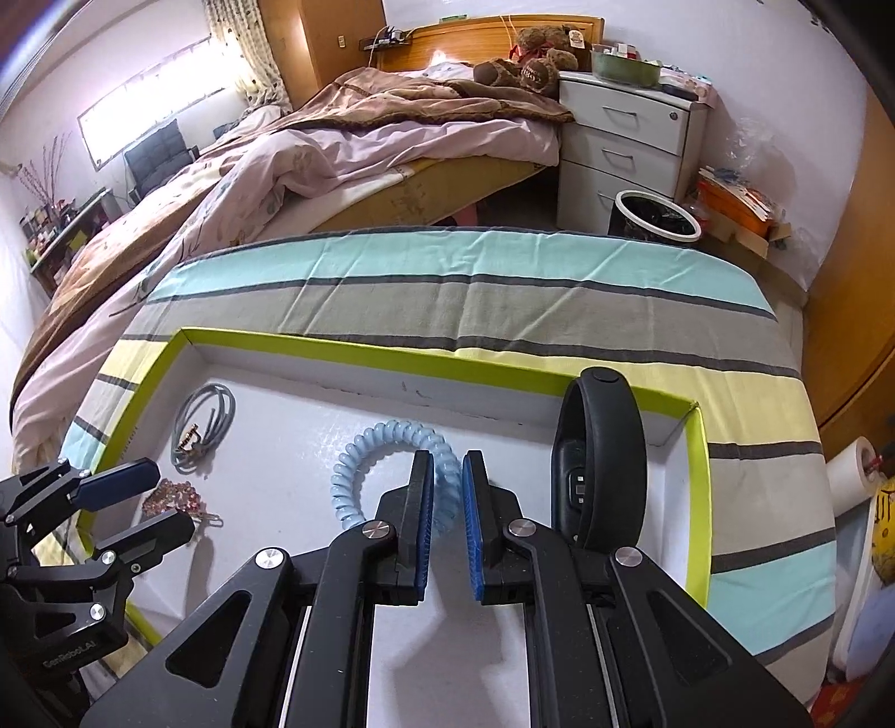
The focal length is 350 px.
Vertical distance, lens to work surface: 0.134 m
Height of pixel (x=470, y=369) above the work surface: 0.028 m
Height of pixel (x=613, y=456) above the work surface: 0.054 m
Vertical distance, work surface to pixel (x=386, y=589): 0.058 m
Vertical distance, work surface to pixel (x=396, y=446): 0.000 m
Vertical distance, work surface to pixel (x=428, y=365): 0.026 m
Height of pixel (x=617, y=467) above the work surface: 0.053 m
